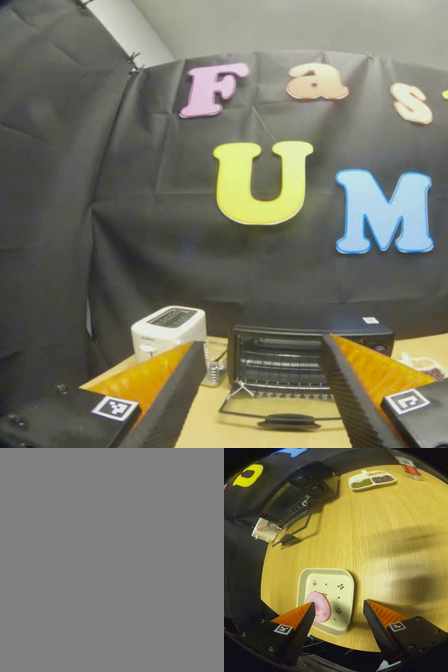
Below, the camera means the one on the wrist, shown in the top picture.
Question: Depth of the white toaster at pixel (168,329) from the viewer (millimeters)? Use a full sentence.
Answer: Relative to the camera, the white toaster at pixel (168,329) sits at a depth of 537 millimeters.

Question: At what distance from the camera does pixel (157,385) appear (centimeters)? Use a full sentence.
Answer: The depth of pixel (157,385) is 9.0 centimeters.

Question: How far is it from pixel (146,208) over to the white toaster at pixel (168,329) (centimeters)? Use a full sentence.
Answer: The distance of pixel (146,208) from the white toaster at pixel (168,329) is about 54.6 centimeters.

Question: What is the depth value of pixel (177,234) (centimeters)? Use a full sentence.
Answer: Measured from the camera, pixel (177,234) is 88.9 centimeters away.

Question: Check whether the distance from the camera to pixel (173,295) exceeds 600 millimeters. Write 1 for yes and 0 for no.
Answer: 1

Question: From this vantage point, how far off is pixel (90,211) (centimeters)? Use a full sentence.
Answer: The z-distance from the camera to pixel (90,211) is 91.7 centimeters.

